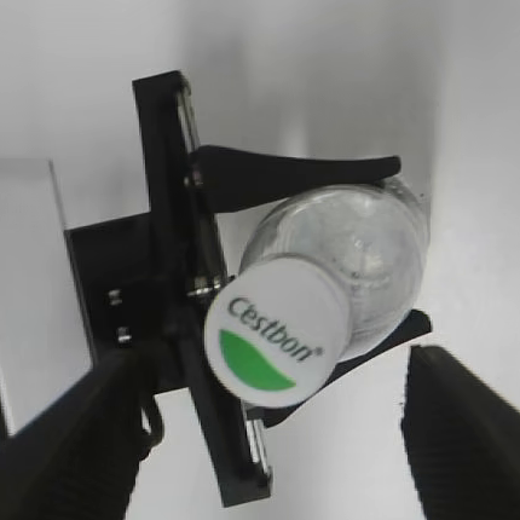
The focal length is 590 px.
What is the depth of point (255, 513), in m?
0.36
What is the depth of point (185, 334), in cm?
19.8
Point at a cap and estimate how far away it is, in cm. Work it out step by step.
Position in the image: (273, 341)
Edge pixels: (224, 386), (331, 278)
Size in the image = √((331 − 224)² + (386 − 278)²) = 152 px
Actual size ≈ 3.6 cm
Depth = focal length × actual size / size in the image = 590 × 3.6 / 152 = 14.0 cm
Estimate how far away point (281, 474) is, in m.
0.35
